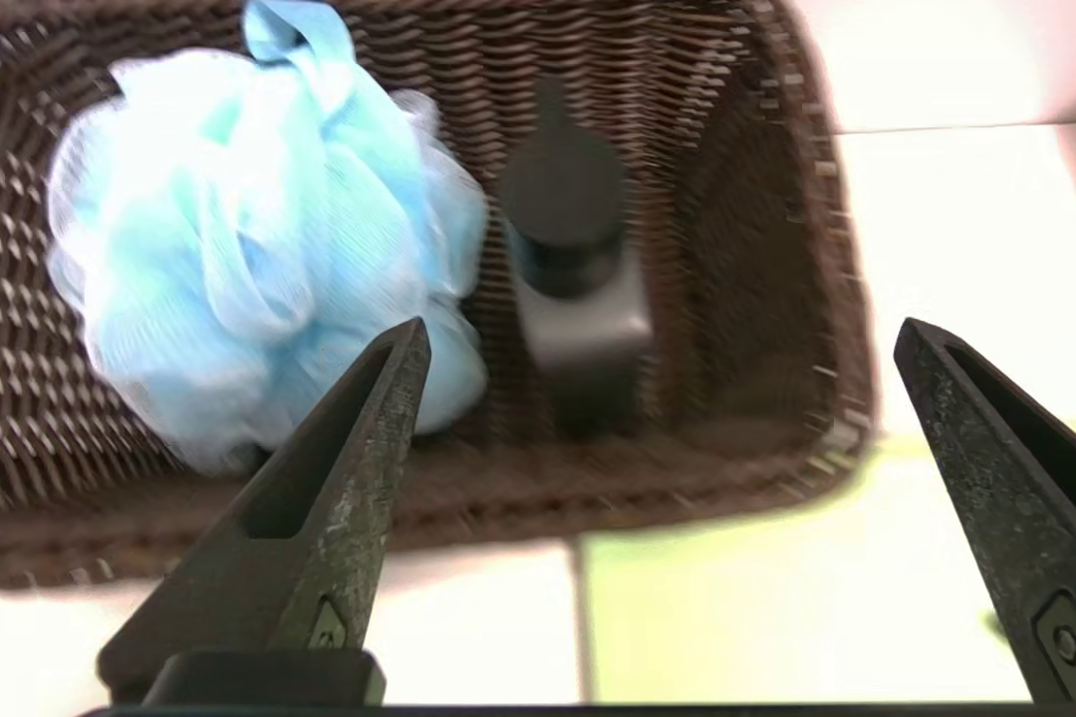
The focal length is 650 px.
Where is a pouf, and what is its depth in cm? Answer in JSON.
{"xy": [252, 249], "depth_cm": 17.4}
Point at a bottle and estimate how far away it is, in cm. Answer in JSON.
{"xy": [575, 269], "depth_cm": 16.3}
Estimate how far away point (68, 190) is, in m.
0.177
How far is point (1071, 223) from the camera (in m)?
0.323
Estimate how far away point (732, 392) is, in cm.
26.4
